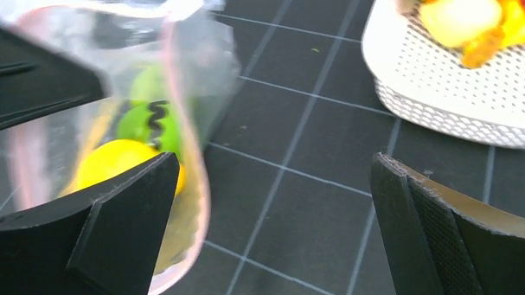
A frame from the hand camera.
The pear at <465, 12>, left or right of the fingertips, and how much? Round it.
Right by 22 centimetres
Say how far the tool tip is from the yellow fruit at <119, 155>. Round it.
Around 17 centimetres
Along the approach direction, how far must the gripper still advance to reach the white basket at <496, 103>? Round it.
Around 19 centimetres
Operator check: the white basket left or right of TCP?
Right
Along the gripper's pointing direction, how far is the fingertip plane from the pear at <465, 12>? Round it.
Around 27 centimetres
